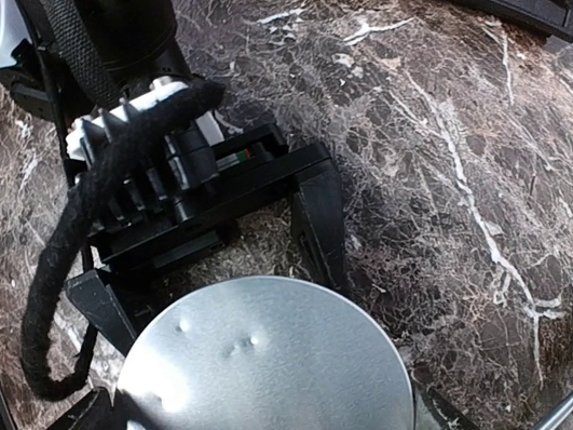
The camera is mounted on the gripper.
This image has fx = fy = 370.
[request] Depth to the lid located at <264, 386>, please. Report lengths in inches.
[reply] 3.5 inches
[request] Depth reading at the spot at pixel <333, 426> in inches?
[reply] 3.4 inches
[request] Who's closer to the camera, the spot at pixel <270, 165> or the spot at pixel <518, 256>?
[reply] The spot at pixel <270, 165>
